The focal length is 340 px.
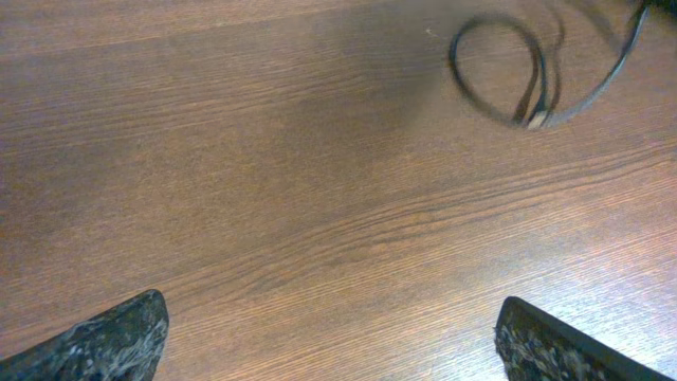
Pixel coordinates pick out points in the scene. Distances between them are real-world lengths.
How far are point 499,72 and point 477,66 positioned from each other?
0.028 metres

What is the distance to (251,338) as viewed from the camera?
0.950ft

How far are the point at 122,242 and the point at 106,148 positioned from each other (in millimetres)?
91

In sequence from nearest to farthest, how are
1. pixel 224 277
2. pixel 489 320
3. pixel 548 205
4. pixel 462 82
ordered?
pixel 224 277
pixel 489 320
pixel 548 205
pixel 462 82

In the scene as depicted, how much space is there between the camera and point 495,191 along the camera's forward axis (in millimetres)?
359

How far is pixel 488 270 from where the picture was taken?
0.334m

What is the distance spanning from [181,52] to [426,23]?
27.7 cm

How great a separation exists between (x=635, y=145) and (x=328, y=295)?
0.398 meters

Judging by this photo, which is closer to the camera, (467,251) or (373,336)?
(373,336)

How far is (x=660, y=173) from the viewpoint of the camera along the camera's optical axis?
394mm

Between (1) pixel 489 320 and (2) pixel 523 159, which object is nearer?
(1) pixel 489 320

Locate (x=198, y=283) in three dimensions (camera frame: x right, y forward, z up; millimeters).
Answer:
(-122, 295, -79)

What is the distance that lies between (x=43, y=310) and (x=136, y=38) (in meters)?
0.265

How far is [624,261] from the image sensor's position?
357 millimetres

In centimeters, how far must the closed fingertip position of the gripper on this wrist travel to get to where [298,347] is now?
22.4

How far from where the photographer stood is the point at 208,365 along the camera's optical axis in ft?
0.918

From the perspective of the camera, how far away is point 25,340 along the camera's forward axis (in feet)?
0.877

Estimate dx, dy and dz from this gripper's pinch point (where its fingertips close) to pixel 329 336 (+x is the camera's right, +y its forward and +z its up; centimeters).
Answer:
(-0.8, 20.3, -9.2)

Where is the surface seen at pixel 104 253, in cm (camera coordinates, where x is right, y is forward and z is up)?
(-20.1, 29.1, -5.3)

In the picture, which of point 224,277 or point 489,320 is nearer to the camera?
point 224,277

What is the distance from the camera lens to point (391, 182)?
0.345 metres

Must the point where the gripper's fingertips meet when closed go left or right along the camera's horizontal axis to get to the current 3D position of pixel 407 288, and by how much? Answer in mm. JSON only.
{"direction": "right", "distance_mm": 65}

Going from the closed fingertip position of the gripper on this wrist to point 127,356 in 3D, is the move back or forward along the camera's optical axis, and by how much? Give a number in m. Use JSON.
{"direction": "back", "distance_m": 0.019}

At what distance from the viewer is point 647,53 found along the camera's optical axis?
17.45 inches

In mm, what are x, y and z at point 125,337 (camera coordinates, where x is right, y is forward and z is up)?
(-47, 75, -32)

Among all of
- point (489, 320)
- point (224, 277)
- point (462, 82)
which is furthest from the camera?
point (462, 82)

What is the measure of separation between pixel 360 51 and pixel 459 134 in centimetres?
14.3
